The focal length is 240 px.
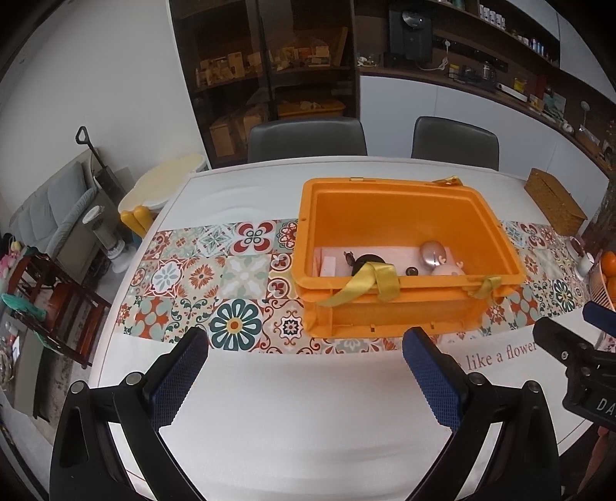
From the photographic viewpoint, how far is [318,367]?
12.31 inches

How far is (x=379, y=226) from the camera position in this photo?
0.387 meters

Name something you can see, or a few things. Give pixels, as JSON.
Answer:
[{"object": "orange plastic crate", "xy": [408, 305]}]

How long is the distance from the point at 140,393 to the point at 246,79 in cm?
141.8

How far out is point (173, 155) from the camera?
57.50 inches

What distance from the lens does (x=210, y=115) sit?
3.579ft

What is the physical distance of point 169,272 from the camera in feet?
1.477

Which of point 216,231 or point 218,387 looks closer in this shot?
point 218,387

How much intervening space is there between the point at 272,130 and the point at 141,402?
30.48 inches

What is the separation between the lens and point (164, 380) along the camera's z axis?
66mm

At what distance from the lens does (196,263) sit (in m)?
0.458

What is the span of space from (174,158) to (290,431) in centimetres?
186.5

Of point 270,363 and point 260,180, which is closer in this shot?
point 270,363

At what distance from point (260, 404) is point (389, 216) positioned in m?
0.348

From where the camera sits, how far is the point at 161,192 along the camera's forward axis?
1.183 metres

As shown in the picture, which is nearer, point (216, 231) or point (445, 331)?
point (445, 331)

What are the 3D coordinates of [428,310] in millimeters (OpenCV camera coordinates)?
(165, 65, 283)

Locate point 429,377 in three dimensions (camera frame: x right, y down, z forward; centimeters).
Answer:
(5.1, 4.7, 7.8)
